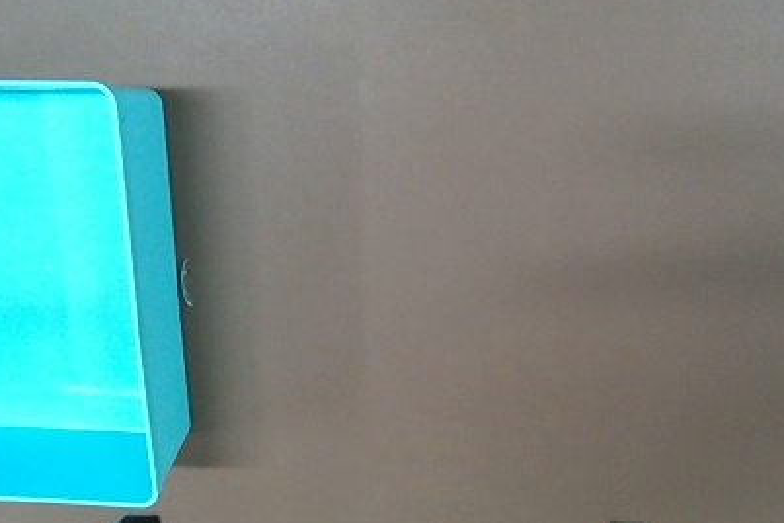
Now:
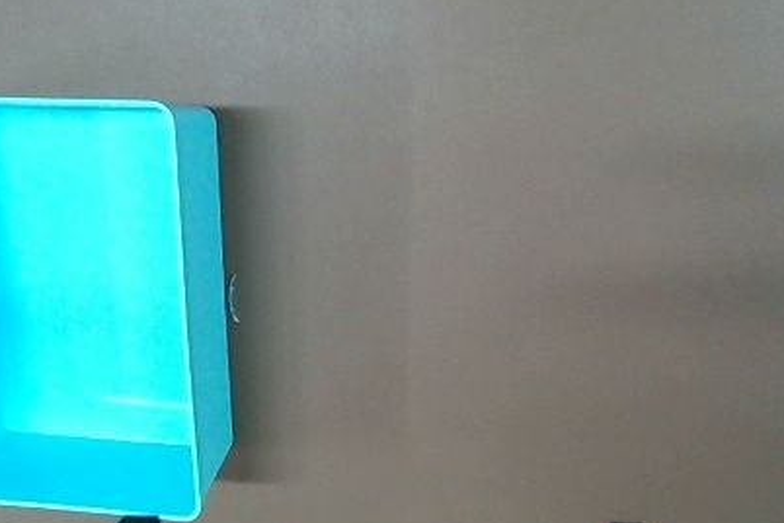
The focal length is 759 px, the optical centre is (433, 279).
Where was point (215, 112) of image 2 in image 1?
[160, 93]
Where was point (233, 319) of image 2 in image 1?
[186, 304]
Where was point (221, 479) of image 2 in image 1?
[178, 465]
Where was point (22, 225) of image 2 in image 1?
out of view
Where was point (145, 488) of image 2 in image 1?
[101, 477]
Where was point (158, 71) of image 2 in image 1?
[101, 52]
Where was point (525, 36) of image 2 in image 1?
[473, 11]
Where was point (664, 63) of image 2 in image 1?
[611, 37]
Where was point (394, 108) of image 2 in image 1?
[343, 86]
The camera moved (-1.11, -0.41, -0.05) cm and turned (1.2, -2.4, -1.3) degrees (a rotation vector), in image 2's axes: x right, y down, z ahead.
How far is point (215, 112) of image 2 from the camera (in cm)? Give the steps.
In image 1: (160, 93)
Lens distortion: small
Corrected for the turn = (160, 93) rotated by (-1.2, 2.4, 1.3) degrees = (201, 107)
Parallax in x = 201 - 215 = -14 px
Pixels from centre = 201 - 433 = -232 px
Depth = (focal length * move right - pixels from centre * move ahead) / parallax = (759 * (-1.11) - (-232) * (-0.05)) / (-14) = (-842.49 - 11.6) / (-14) = -854.09 / (-14) = 61.0 cm
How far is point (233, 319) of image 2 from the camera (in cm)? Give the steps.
In image 1: (186, 304)
Lens distortion: small
Corrected for the turn = (186, 304) rotated by (-1.2, 2.4, 1.3) degrees = (220, 314)
Parallax in x = 220 - 233 = -13 px
Pixels from centre = 220 - 433 = -213 px
Depth = (focal length * move right - pixels from centre * move ahead) / parallax = (759 * (-1.11) - (-213) * (-0.05)) / (-13) = (-842.49 - 10.65) / (-13) = -853.14 / (-13) = 65.6 cm
